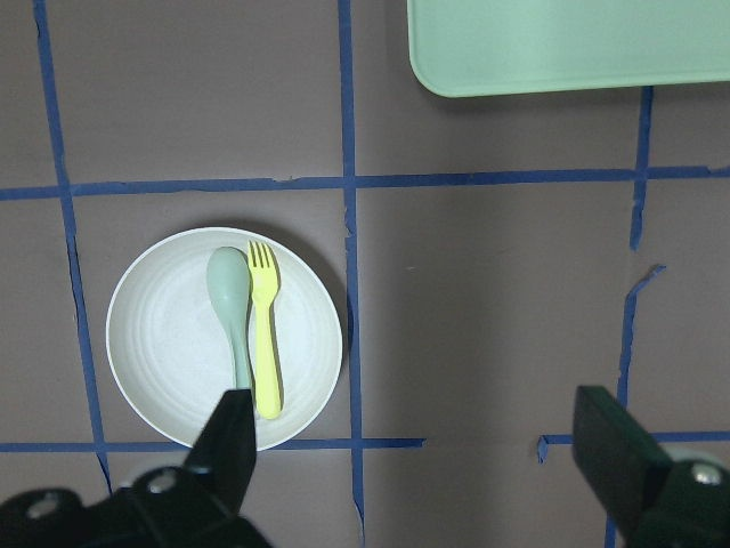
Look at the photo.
Q: I need to know whether the fork at (265, 276) is less than 72 centimeters from the hand's fingertips.
A: No
B: Yes
A: B: Yes
Q: Please estimate the fingertips' distance from the plate at (168, 351).
A: 7 centimeters
B: 13 centimeters
C: 37 centimeters
D: 22 centimeters
A: C: 37 centimeters
